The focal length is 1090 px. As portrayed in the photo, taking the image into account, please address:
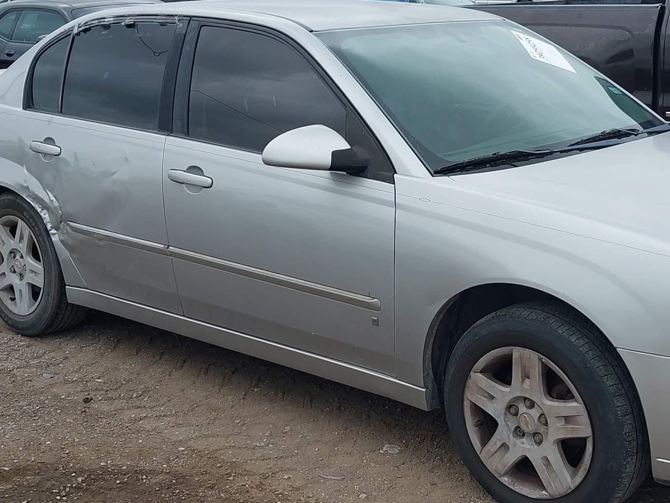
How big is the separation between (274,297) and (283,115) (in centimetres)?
69

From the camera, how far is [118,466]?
4.09m

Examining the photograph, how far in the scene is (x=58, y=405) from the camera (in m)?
4.68

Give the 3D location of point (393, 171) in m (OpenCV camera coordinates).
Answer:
(0.20, -0.27, 3.68)

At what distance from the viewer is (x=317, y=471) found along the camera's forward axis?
395 centimetres

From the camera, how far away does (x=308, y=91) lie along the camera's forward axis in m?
4.04

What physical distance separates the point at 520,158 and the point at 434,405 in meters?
0.91

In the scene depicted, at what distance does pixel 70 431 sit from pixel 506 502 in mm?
1853

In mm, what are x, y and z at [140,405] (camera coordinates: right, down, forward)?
(-815, 645, 4648)

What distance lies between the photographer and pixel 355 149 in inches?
149

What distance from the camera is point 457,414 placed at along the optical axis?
3588 mm

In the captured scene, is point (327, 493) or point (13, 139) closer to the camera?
point (327, 493)

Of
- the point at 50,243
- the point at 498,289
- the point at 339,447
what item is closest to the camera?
the point at 498,289

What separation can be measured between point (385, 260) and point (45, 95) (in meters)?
2.27

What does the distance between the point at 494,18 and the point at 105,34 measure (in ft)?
5.79

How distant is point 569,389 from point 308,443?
4.10 ft

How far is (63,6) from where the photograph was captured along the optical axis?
12.1 metres

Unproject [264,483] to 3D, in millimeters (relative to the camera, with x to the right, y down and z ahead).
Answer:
(-246, 822, 3894)

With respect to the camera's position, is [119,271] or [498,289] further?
[119,271]

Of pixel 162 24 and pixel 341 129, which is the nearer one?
pixel 341 129

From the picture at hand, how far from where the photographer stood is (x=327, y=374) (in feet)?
13.3

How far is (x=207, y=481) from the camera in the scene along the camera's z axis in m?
3.93

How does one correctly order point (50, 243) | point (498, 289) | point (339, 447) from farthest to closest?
point (50, 243)
point (339, 447)
point (498, 289)
